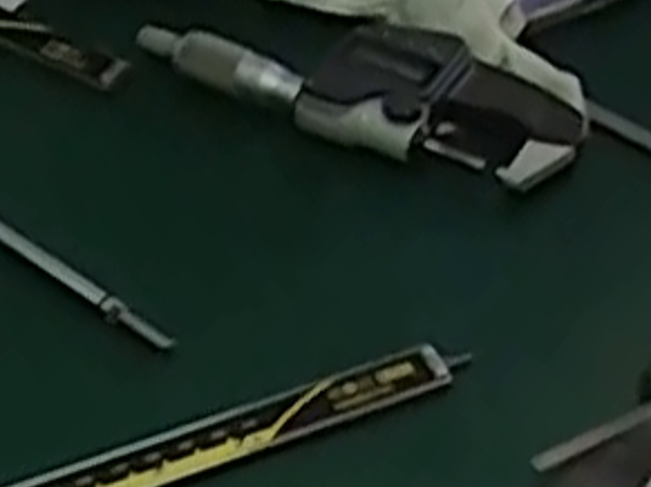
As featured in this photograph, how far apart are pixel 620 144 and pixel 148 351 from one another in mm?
180

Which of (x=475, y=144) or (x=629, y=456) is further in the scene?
(x=475, y=144)

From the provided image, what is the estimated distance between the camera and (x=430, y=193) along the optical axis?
487 millimetres

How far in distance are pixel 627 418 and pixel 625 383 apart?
0.011 metres

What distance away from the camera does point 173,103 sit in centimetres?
50.7

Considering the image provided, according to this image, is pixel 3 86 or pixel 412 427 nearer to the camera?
pixel 412 427

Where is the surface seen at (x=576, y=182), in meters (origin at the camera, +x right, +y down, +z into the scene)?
(0.085, -0.021, 0.497)

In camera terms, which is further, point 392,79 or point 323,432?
point 392,79

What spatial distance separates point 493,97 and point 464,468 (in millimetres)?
146

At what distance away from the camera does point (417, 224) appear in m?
0.481

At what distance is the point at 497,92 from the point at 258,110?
83 mm

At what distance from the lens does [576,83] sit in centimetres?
50.6

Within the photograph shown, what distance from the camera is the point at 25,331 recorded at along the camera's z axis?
451 millimetres

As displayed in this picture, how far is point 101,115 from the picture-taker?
50.9 centimetres

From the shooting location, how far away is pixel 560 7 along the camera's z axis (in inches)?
21.78

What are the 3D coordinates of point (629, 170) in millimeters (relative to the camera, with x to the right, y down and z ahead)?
(104, -25, 500)

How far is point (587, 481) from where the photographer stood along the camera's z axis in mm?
414

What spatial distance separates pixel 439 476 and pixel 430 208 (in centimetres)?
10.4

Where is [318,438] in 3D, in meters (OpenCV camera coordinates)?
(-0.002, 0.057, 0.422)

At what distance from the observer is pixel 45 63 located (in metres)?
0.520
